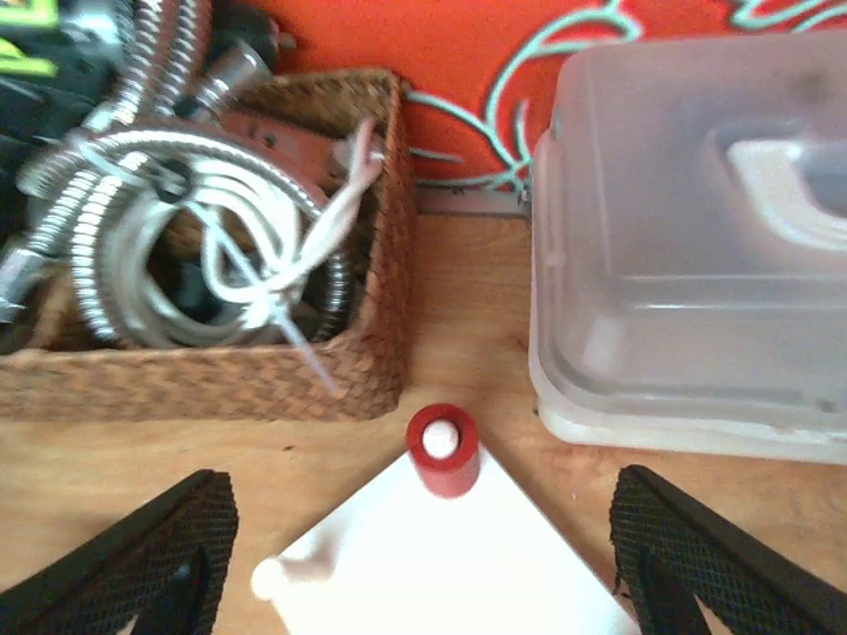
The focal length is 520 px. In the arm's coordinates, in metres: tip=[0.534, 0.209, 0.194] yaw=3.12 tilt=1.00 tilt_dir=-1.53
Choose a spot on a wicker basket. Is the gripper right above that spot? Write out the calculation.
Wicker basket: pixel (66, 380)
Spot straight below the gripper: (463, 563)
Offset right in the picture ~ -0.180 m
Offset up in the picture ~ 0.073 m
Picture right, in the arm's axes = (cos(yaw), sin(yaw)) = (cos(3.12), sin(3.12)) = (-1.000, 0.022)
Picture up, in the arm's axes = (-sin(yaw), cos(yaw)) = (-0.022, -1.000)
Move = offset right * picture right + offset up * picture up = -0.180 * (-1.000, 0.022) + 0.073 * (-0.022, -1.000) = (0.178, -0.077) m
Goal = tip + move = (0.534, 0.209) + (0.178, -0.077) = (0.712, 0.132) m
Distance to move = sqrt(0.178**2 + (-0.077)**2) = 0.194 m
Lined up (within 0.02 m)? 0.194 >= 0.02, so no
